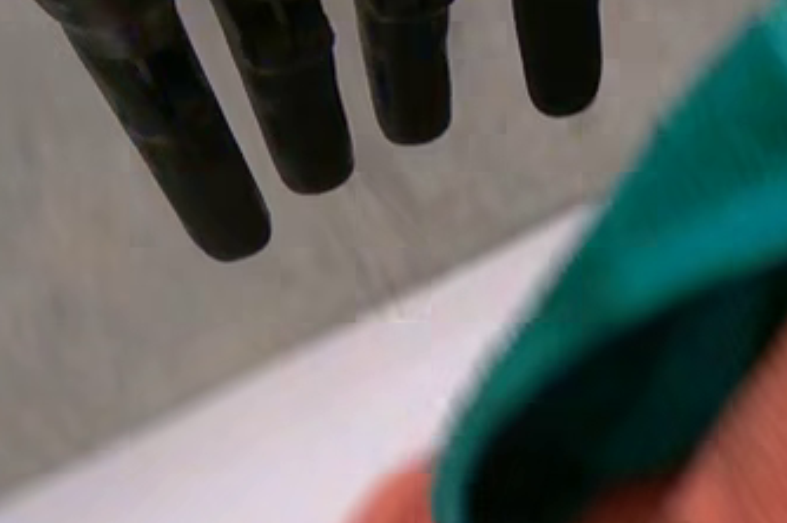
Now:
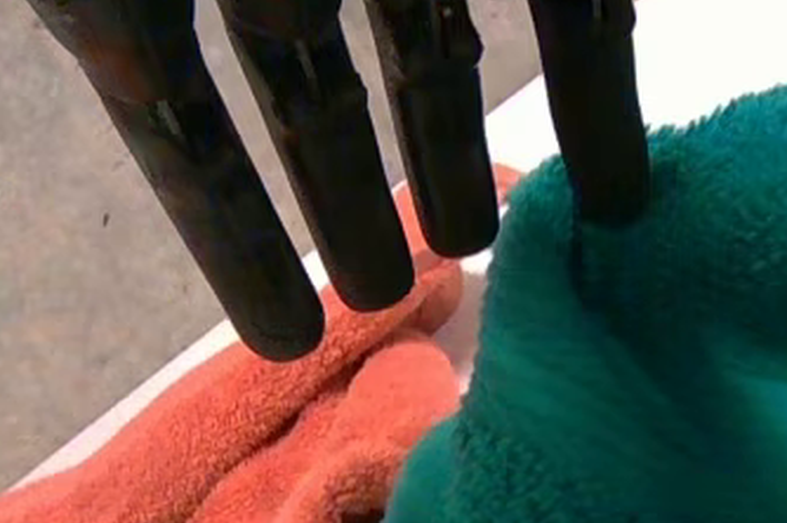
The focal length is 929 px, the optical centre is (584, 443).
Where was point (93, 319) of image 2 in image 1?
[20, 404]
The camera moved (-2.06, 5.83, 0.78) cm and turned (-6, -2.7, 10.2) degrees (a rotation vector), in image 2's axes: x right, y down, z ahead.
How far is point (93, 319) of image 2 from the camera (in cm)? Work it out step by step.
In image 1: (20, 404)
Lens distortion: small
Without the rotation = (20, 404) rotated by (6, 2.7, -10.2) degrees = (69, 404)
Disparity in y = 404 − 319 = 85 px
Pixels from centre = 404 − 443 = -39 px
Depth = (focal length × move down − pixels from centre × move ahead) ÷ disparity = (929 × 5.83 − (-39) × 0.78) ÷ 85 = (5416.07 − (-30.42)) ÷ 85 = 5446.49 ÷ 85 = 64.1 cm
